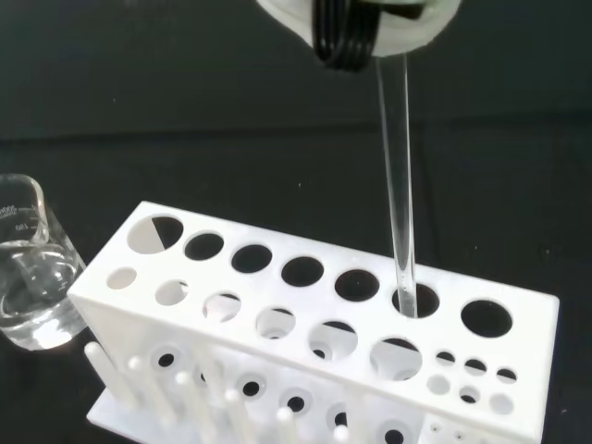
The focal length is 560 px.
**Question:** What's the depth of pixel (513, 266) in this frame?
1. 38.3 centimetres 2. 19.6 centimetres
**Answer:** 1

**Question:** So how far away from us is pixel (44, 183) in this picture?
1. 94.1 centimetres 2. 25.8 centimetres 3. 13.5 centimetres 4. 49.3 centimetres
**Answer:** 4

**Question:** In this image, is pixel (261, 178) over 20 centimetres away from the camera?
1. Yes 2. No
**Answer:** 1

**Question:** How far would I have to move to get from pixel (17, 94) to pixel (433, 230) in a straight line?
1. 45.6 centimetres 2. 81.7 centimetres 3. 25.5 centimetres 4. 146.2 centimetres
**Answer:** 1

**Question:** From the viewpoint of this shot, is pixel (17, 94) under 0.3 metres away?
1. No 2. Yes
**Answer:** 1

